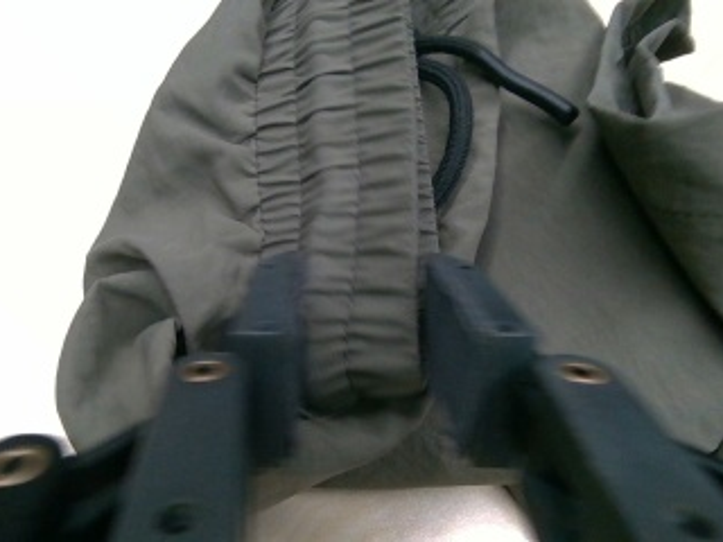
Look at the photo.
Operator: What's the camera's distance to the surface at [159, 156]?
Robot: 144 millimetres
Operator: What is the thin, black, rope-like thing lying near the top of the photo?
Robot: A drawstring cord
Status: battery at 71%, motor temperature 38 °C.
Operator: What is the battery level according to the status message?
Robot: The battery level is 71%.
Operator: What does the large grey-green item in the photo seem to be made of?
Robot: It seems to be made of woven fabric.
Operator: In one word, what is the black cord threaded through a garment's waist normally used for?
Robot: Tightening
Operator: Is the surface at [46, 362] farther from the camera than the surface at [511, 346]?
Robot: Yes
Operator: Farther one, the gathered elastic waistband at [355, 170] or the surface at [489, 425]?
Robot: The gathered elastic waistband at [355, 170]
